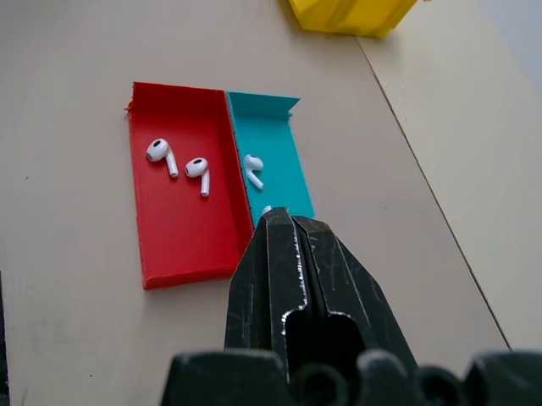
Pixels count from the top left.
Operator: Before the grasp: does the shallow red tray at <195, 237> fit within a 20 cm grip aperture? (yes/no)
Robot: yes
